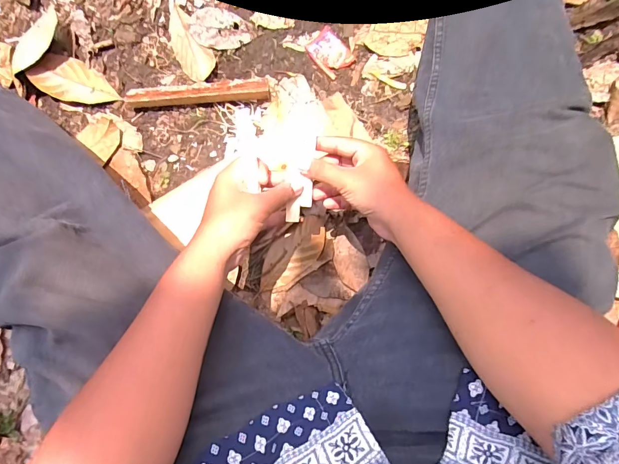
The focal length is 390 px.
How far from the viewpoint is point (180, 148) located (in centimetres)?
61.0

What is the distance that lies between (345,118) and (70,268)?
0.41 m

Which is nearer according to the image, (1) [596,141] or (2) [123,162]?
(1) [596,141]

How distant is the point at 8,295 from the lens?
346 millimetres

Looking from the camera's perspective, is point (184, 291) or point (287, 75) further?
point (287, 75)

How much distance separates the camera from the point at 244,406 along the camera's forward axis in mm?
337

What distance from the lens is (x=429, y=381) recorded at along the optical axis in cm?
33.7

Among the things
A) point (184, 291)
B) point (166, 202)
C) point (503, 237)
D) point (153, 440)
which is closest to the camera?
point (153, 440)

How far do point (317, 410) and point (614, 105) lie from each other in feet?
2.04

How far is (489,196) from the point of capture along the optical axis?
389mm

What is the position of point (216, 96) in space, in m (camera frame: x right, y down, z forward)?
(-0.145, -0.211, 0.596)

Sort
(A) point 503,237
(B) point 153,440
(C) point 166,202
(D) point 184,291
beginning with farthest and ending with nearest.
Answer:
(C) point 166,202 > (A) point 503,237 > (D) point 184,291 > (B) point 153,440

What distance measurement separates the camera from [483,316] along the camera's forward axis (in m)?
0.30

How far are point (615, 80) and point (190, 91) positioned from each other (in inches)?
25.22

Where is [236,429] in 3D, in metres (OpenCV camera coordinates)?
(-0.062, 0.168, 0.325)

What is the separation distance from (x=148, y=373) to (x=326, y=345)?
17.4 centimetres

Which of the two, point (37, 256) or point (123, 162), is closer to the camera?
point (37, 256)

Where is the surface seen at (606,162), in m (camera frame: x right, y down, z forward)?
(0.278, -0.065, 0.370)

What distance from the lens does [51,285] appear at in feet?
1.16

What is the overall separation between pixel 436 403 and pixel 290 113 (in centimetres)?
44.9

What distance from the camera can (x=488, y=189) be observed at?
39.2 centimetres

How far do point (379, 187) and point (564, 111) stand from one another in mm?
207

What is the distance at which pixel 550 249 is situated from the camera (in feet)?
1.16
